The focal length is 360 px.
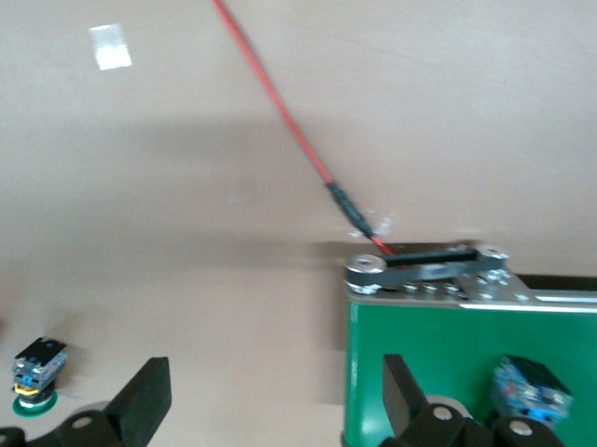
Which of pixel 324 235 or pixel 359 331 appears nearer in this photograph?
pixel 359 331

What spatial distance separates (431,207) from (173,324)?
27.1cm

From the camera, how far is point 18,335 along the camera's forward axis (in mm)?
390

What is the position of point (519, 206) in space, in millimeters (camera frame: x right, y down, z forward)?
(176, -17, 291)

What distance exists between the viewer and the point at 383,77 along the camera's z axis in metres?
0.267

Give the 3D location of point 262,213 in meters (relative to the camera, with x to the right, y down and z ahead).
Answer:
(-0.034, -0.012, 0.314)

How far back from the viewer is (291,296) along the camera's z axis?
1.117 feet

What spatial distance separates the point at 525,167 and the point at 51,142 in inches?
15.40

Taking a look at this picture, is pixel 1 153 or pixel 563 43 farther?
pixel 1 153

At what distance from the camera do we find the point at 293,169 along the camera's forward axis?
11.70 inches

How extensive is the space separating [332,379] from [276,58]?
306mm

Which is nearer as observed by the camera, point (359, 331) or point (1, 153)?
point (359, 331)

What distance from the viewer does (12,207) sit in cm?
33.3

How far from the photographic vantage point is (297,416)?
0.394m

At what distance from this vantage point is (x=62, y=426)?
0.102 meters

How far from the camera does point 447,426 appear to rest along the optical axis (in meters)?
0.098

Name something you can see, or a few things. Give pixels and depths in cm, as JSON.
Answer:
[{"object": "green-capped button", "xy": [38, 372], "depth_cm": 35.9}]

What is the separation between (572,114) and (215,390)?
412 millimetres
